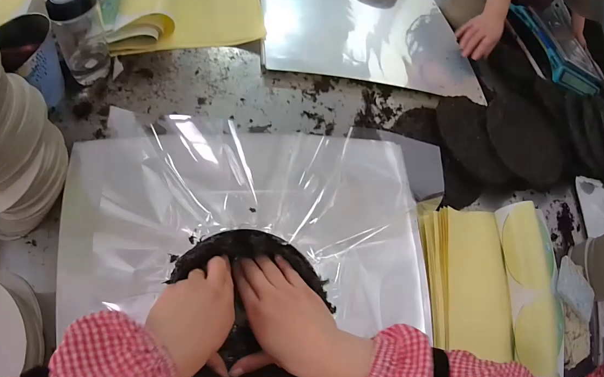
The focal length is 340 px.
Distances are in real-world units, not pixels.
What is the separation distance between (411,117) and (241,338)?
474 millimetres

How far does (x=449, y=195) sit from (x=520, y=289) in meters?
0.226

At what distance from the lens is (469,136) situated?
0.579 meters

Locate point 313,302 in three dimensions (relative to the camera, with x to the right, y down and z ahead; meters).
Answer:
(0.013, 0.114, 0.326)

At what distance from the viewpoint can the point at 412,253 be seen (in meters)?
0.470

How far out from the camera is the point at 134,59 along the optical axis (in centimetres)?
51.1

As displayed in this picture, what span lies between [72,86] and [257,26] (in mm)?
353

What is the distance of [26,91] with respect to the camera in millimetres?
283

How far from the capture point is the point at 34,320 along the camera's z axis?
0.301 meters

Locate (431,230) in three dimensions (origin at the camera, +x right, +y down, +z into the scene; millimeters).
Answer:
(199, 58, 486)

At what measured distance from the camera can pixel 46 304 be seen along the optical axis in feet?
1.083

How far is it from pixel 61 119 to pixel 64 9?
0.190 metres

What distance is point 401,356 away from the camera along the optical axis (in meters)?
0.254

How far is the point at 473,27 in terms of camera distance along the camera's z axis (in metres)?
0.636

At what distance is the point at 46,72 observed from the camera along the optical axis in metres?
0.375

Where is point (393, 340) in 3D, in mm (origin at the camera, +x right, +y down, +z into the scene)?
(88, 137, 281)

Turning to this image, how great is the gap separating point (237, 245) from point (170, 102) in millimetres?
283
